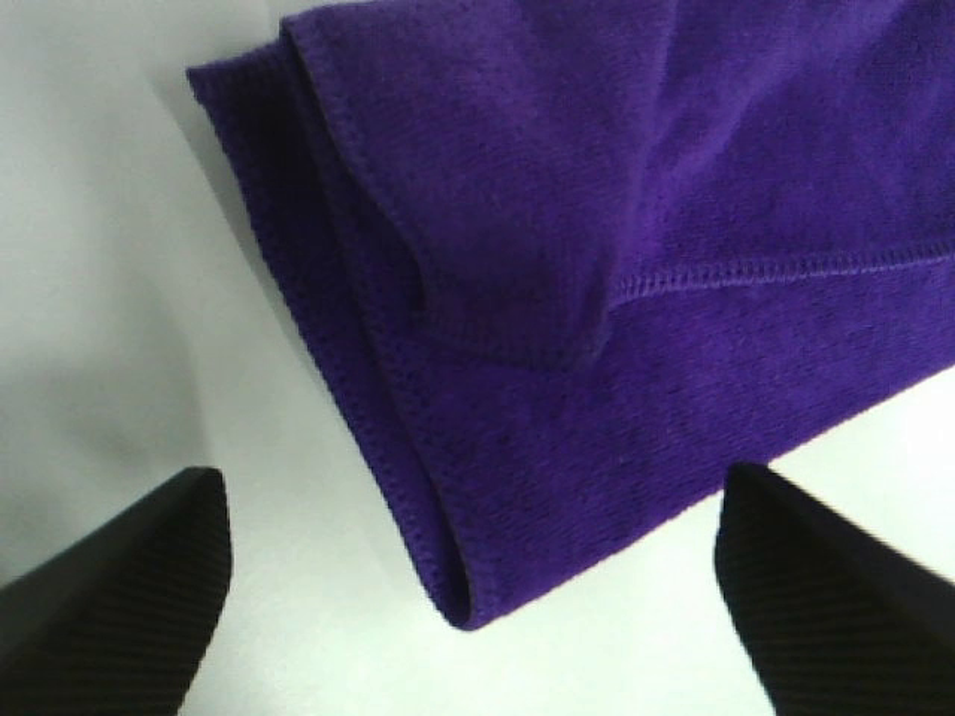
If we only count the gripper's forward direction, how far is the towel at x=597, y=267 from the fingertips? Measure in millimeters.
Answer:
41 millimeters
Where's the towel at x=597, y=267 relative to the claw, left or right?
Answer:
right
